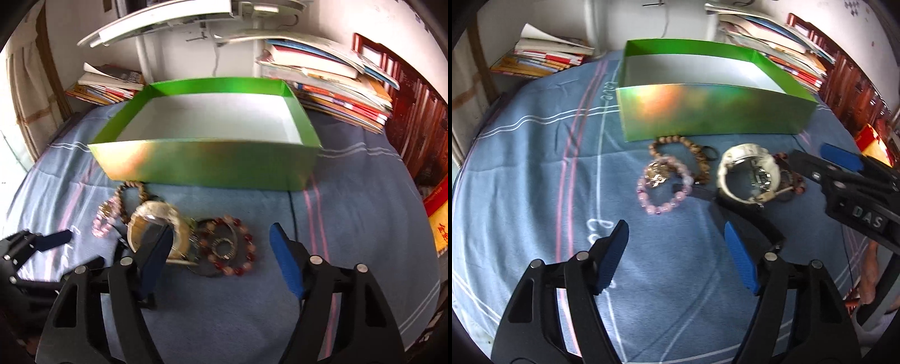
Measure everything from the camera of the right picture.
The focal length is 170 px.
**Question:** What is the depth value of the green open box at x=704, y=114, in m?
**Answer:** around 0.176 m

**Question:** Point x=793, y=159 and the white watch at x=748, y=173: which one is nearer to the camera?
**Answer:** point x=793, y=159

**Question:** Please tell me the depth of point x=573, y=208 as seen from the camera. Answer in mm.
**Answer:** around 145 mm

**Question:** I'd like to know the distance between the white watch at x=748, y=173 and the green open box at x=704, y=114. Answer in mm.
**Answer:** around 83 mm

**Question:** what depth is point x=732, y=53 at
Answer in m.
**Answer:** around 0.277 m

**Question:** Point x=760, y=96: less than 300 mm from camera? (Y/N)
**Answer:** Y

